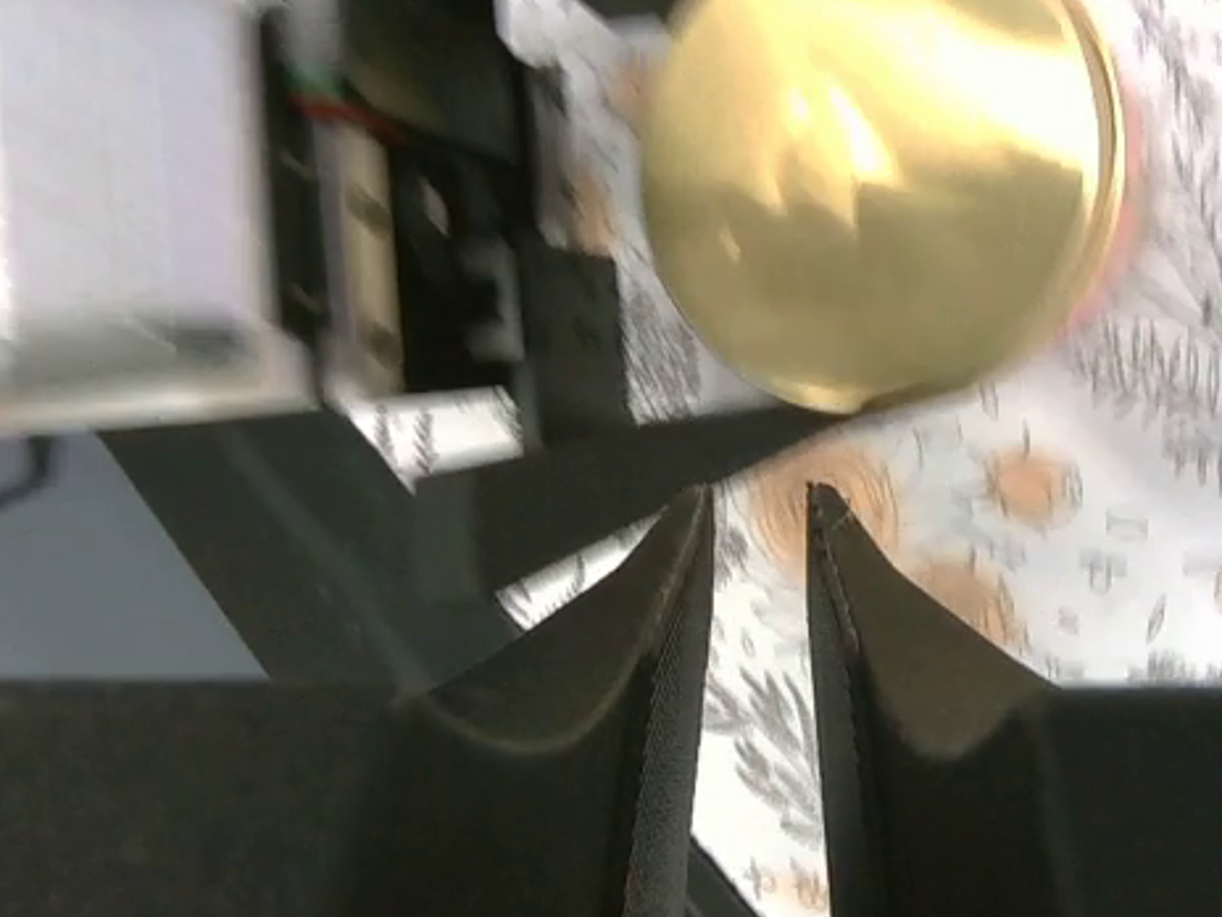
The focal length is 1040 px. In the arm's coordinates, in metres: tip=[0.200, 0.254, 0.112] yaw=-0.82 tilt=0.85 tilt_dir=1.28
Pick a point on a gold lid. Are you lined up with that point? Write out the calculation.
Gold lid: at (880, 130)
Spot straight below the gripper: (985, 394)
Gap right in the image ≈ 0.004 m
Gap up in the image ≈ 0.055 m
Image right, in the arm's axes = (cos(yaw), sin(yaw)) = (cos(-0.82), sin(-0.82)) = (0.682, -0.731)
Image up, in the arm's axes = (-sin(yaw), cos(yaw)) = (0.731, 0.682)
Move = gap right * image right + gap up * image up = 0.004 * (0.682, -0.731) + 0.055 * (0.731, 0.682) = (0.043, 0.035) m
Target = tip + move = (0.200, 0.254) + (0.043, 0.035) = (0.243, 0.289) m
Length of the move = sqrt(0.043^2 + 0.035^2) = 0.055 m
Lined up (within 0.02 m)? 0.055 >= 0.02, so no
